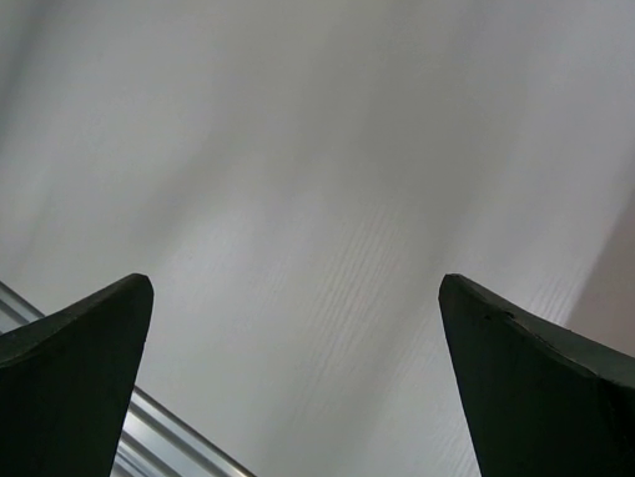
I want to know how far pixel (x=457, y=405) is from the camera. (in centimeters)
Approx. 38.9 centimeters.
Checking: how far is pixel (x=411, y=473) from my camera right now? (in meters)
Approx. 0.399 meters.
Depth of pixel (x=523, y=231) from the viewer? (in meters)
Approx. 0.376 meters.
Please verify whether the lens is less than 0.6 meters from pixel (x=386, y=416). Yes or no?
Yes.
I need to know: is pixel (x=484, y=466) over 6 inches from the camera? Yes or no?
No.
